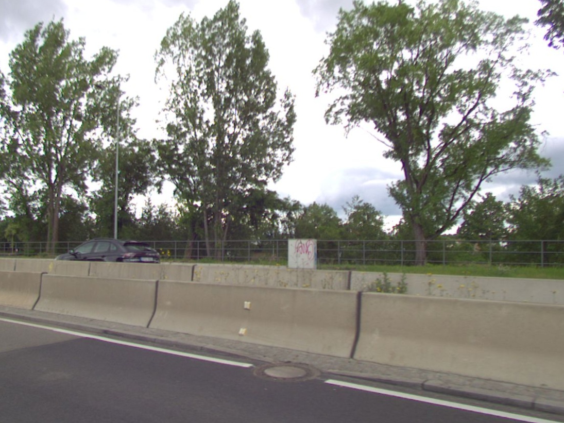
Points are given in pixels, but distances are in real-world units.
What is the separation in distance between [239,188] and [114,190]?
1042 cm

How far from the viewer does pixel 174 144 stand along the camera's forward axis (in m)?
37.0

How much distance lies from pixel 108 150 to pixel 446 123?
32043mm

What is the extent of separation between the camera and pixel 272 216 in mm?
36236

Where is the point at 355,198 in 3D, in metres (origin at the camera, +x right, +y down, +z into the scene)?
(4.95, -0.85, 36.15)

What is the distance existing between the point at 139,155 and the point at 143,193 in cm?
390

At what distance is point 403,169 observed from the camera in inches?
1215

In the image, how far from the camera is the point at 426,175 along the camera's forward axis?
29207mm

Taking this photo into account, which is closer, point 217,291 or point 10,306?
point 217,291

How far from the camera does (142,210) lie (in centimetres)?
4715

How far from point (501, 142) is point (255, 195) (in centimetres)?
1482

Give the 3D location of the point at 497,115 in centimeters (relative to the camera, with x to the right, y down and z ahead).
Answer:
(1275, -557, 3288)

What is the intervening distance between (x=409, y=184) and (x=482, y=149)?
13.5 feet

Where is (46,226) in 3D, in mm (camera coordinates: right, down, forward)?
(-24714, 1557, 51438)

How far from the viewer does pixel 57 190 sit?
45.4 metres

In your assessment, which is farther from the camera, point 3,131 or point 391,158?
point 3,131

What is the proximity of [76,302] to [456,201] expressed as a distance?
87.2 ft

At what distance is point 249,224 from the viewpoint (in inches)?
1565

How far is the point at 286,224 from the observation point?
129ft

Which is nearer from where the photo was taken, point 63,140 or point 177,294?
point 177,294

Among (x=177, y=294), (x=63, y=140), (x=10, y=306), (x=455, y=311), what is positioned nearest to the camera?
(x=455, y=311)

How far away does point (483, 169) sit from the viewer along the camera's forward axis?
3161 cm

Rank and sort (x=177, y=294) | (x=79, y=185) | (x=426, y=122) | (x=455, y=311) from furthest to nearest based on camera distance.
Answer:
(x=79, y=185), (x=426, y=122), (x=177, y=294), (x=455, y=311)
